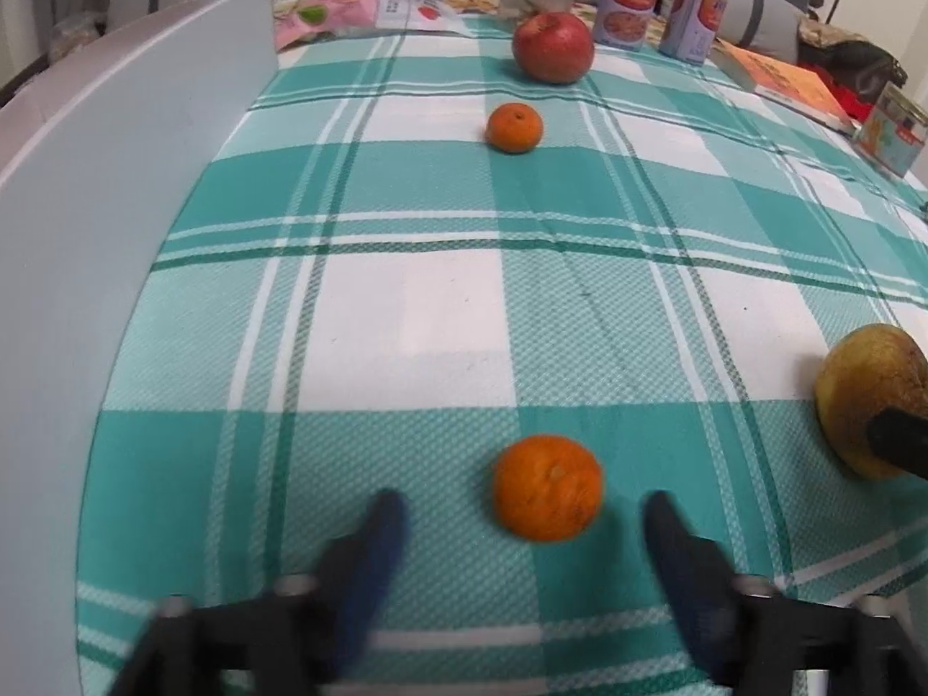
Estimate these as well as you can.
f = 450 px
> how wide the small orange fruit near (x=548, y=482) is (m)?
0.030 meters
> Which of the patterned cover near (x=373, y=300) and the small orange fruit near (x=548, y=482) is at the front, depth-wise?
the small orange fruit
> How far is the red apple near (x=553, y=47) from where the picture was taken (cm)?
26.5 centimeters
